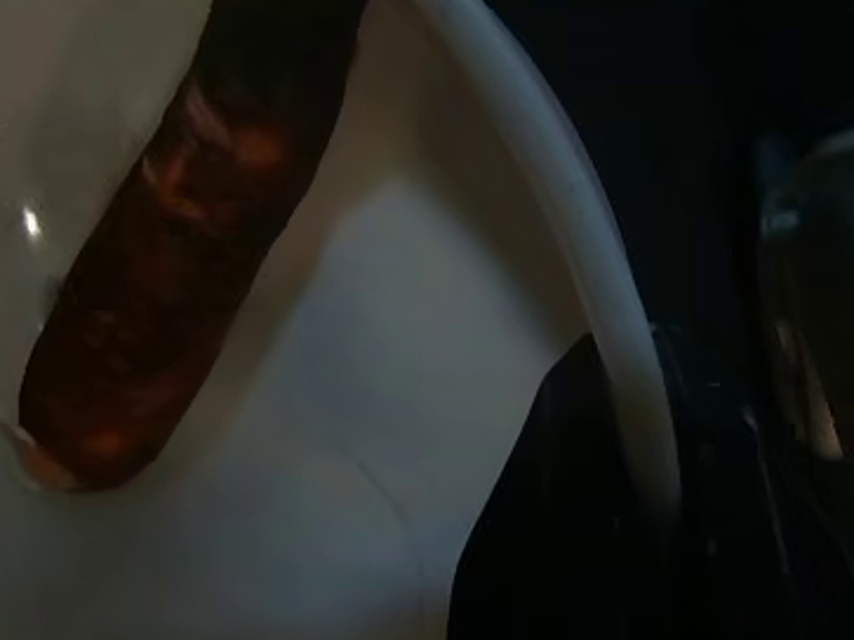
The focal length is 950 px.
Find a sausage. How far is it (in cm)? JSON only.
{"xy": [163, 271], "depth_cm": 13.1}
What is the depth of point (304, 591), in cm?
14.9
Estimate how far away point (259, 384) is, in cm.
14.5
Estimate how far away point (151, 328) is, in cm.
13.5
